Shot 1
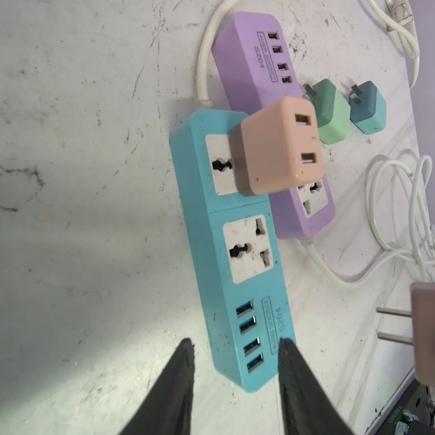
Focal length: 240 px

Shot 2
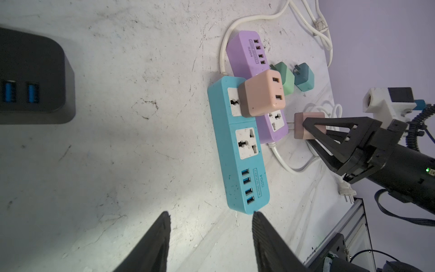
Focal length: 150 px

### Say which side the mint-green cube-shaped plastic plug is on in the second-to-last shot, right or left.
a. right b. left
a

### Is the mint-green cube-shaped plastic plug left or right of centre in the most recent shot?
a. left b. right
b

